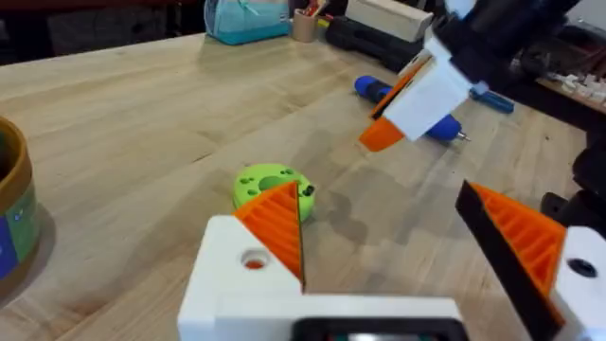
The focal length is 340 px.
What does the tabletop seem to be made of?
Light-coloured wood
Could you estimate how far the spot at [175, 135] is from the camera in m?
0.441 meters
nearer the camera? the spot at [261, 327] or the point near [245, 22]
the spot at [261, 327]
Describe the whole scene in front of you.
Your white gripper jaws with ribbed orange pads are open over a light wooden table, with a green round part just beyond one of them. Another arm with a white and orange gripper reaches in from the upper right, near a blue tool. A teal pouch and other items sit toward the back, and part of a round container shows at the left edge.
camera to the spot at [69, 196] distance pls
Give it in m.
0.332 meters
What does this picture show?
It shows a wooden work table seen past your orange-padded gripper, with a green round part, a blue tool and a second gripper in view.
If I'm looking through this camera, how far away is the spot at [133, 304] in m?
0.266 meters
